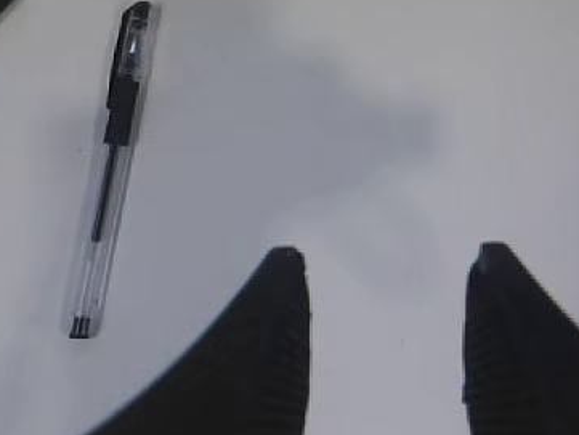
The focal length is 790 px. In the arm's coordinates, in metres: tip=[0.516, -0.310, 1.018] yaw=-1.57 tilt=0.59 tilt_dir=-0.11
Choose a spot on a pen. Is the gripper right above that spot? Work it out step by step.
Pen: at (133, 52)
Going straight down, the gripper lands at: (336, 246)
Offset right in the image: about -0.092 m
Offset up in the image: about 0.088 m
Image right, in the arm's axes = (cos(yaw), sin(yaw)) = (cos(-1.57), sin(-1.57)) = (0.001, -1.000)
Image up, in the arm's axes = (-sin(yaw), cos(yaw)) = (1.000, 0.001)
Move = offset right * image right + offset up * image up = -0.092 * (0.001, -1.000) + 0.088 * (1.000, 0.001) = (0.088, 0.092) m
Goal = tip + move = (0.516, -0.310) + (0.088, 0.092) = (0.604, -0.218) m
Length of the move = sqrt(0.088^2 + 0.092^2) = 0.127 m
Lined up (within 0.02 m)? 0.127 >= 0.02, so no
